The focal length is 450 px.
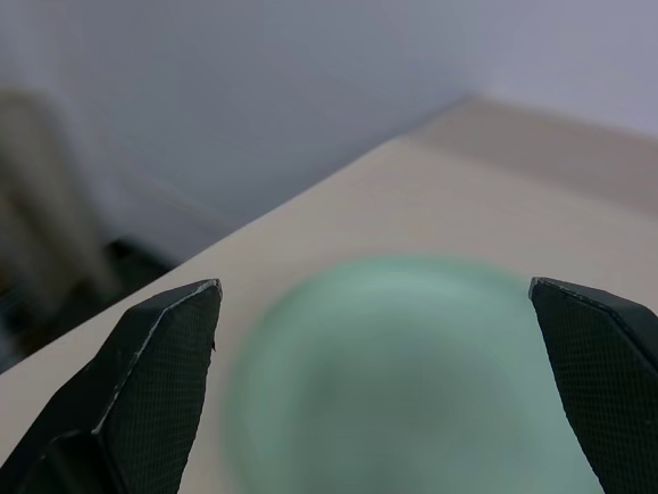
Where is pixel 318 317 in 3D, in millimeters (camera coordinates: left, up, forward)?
(6, -38, 247)

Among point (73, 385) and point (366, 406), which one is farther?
point (366, 406)

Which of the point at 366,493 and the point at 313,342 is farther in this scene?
the point at 313,342

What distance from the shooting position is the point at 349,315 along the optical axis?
0.249 meters

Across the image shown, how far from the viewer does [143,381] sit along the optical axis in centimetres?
6.6

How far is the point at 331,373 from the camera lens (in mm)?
218

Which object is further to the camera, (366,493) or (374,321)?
(374,321)

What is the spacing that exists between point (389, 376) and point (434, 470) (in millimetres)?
49

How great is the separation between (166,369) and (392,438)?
0.475 feet

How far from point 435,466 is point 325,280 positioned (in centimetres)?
12.1

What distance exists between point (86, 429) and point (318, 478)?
141mm

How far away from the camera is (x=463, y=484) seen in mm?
176

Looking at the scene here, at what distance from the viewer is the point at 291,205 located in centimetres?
34.5

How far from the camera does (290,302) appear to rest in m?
0.255

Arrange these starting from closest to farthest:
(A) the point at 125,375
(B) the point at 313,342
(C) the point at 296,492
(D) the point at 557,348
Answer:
1. (A) the point at 125,375
2. (D) the point at 557,348
3. (C) the point at 296,492
4. (B) the point at 313,342

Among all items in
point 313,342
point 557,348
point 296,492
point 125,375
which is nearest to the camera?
point 125,375

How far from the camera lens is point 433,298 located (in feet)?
0.861

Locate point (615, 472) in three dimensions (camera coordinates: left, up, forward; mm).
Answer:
(-47, -37, 72)

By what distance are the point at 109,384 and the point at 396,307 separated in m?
0.206

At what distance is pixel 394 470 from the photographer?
0.594 ft

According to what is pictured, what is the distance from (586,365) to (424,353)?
0.154 metres

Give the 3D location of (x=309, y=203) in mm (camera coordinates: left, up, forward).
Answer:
(15, 34, 350)

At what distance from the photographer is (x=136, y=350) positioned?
67 millimetres
